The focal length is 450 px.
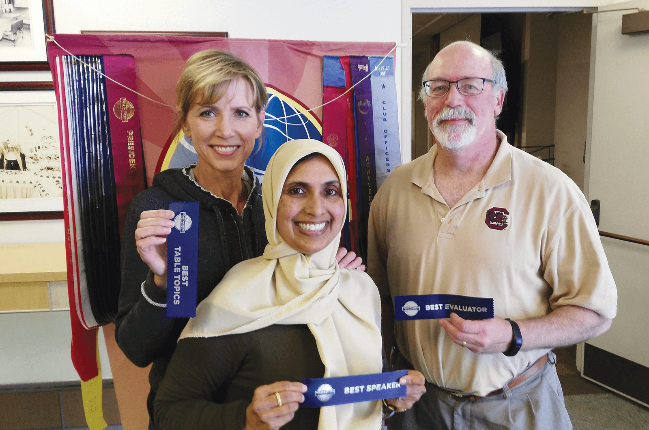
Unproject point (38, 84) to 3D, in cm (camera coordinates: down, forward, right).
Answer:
(-80, 273, -176)

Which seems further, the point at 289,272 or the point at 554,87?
the point at 554,87

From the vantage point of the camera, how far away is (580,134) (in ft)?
16.2

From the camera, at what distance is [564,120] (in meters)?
5.20

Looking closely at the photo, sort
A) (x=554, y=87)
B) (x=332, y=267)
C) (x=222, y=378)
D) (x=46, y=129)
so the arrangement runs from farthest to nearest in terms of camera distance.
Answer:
(x=554, y=87) > (x=46, y=129) > (x=332, y=267) > (x=222, y=378)

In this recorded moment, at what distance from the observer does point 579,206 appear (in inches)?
61.1

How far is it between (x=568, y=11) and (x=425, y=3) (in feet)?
3.75

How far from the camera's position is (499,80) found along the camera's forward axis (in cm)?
172

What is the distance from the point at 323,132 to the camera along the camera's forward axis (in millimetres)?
2035

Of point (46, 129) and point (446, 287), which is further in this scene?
point (46, 129)

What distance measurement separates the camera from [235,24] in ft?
9.17

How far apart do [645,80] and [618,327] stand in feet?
5.66

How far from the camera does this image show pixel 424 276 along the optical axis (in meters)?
1.64

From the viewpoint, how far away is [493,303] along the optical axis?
127 cm

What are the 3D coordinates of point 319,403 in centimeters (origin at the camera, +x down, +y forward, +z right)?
(44, 104, -1)

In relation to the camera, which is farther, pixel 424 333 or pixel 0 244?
pixel 0 244

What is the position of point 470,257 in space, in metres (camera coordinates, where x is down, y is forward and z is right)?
(0.15, 1.57, 0.51)

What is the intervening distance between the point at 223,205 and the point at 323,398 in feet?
2.43

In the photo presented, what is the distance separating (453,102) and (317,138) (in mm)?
643

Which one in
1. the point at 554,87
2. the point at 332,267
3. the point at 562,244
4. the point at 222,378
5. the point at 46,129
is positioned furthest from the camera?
the point at 554,87

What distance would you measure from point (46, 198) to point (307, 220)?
2.41 m

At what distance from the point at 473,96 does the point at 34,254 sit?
2615 millimetres

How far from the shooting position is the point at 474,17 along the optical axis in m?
6.03
